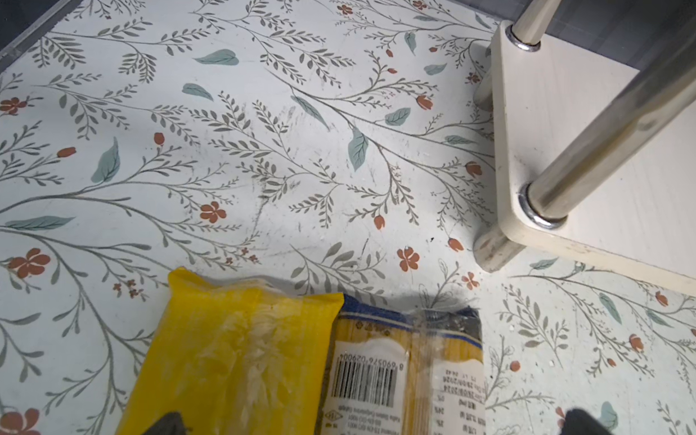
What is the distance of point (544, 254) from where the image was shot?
27.9cm

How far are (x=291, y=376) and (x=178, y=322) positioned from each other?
0.192 feet

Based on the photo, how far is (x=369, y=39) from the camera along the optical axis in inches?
14.37

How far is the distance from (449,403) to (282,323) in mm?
91

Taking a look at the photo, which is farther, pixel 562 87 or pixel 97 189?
pixel 562 87

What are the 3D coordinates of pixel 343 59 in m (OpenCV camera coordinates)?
(-0.003, -0.132, 0.341)

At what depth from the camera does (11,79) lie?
0.259m

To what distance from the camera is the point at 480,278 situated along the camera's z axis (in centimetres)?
25.7

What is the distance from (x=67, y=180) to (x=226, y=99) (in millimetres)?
111

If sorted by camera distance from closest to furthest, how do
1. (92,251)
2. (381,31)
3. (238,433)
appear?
(238,433) < (92,251) < (381,31)

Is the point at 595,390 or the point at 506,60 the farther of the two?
the point at 506,60

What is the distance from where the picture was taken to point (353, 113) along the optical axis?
1.017 feet

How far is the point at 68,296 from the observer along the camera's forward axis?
0.202 meters

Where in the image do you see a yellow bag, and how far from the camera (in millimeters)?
[235,386], 172 millimeters

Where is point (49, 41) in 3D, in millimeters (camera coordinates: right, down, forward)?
(-208, -116, 280)

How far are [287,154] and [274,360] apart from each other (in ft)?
0.464

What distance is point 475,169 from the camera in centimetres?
30.9

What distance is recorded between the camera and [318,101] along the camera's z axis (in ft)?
1.013
